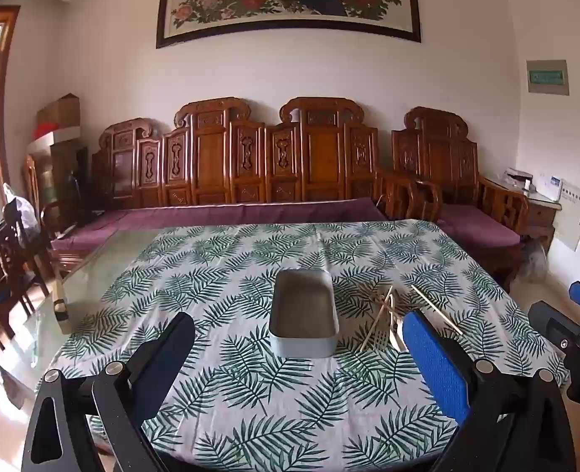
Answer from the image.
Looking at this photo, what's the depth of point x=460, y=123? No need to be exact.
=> roughly 1.4 metres
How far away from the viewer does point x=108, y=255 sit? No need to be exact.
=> roughly 0.8 metres
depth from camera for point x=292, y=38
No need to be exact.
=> roughly 1.3 metres
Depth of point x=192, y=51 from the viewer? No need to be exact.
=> roughly 1.3 metres
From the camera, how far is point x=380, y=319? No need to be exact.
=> roughly 0.5 metres
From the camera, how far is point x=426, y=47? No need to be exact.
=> roughly 1.2 metres
